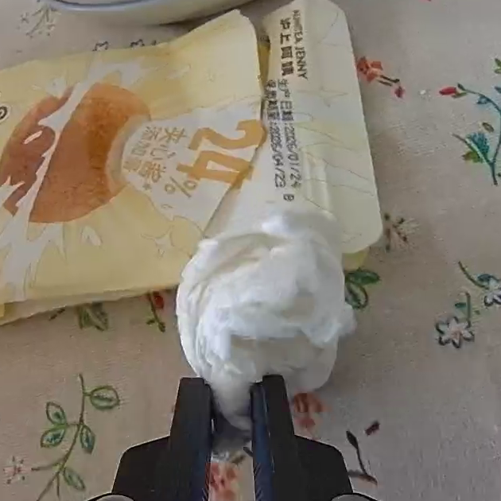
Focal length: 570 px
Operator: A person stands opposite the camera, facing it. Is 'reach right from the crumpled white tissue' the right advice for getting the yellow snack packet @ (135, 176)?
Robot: yes
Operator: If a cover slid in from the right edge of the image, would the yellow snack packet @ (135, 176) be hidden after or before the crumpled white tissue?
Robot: after
